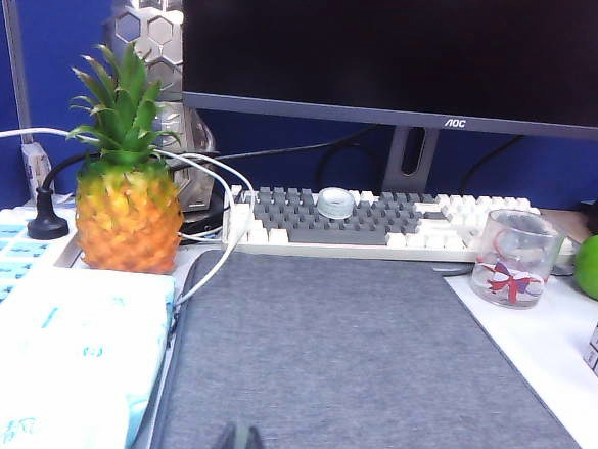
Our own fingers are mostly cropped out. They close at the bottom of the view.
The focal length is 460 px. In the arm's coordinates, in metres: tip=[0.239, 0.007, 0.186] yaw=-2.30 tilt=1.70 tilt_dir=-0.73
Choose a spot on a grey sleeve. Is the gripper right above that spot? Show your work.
Grey sleeve: pixel (360, 379)
Spot straight below the gripper: below the image
Error right in the image ≈ 0.071 m
Error up in the image ≈ 0.208 m
Image right, in the arm's axes = (cos(yaw), sin(yaw)) = (cos(-2.30), sin(-2.30)) = (-0.666, -0.746)
Image up, in the arm's axes = (-sin(yaw), cos(yaw)) = (0.746, -0.666)
Move = error right * image right + error up * image up = 0.071 * (-0.666, -0.746) + 0.208 * (0.746, -0.666) = (0.108, -0.191) m
New position = tip + move = (0.239, 0.007) + (0.108, -0.191) = (0.347, -0.184) m
Length of the move = sqrt(0.108^2 + (-0.191)^2) = 0.219 m
Lined up (within 0.02 m)? 0.219 >= 0.02, so no
